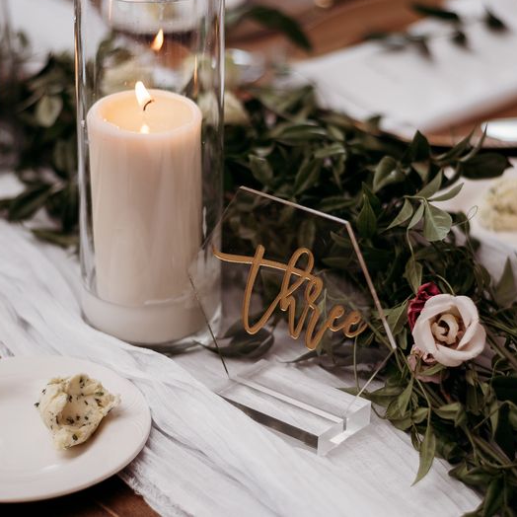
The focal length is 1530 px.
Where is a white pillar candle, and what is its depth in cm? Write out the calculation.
Position in the image: (146, 215)
Endpoints: (140, 83), (146, 343)
Apparent span = √((146 - 140)² + (343 - 83)²) = 260 px
True span ≈ 16.9 cm
Distance = focal length · true span / apparent span = 1530 · 16.9 / 260 = 99.4 cm
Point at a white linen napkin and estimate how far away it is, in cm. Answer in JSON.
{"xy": [462, 65], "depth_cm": 140.3}
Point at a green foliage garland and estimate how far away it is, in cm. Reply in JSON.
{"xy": [400, 251], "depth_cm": 98.2}
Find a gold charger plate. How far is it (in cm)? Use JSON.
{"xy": [400, 18], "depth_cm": 153.8}
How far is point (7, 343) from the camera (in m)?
1.015
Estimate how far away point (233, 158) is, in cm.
109.6
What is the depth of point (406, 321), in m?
0.945
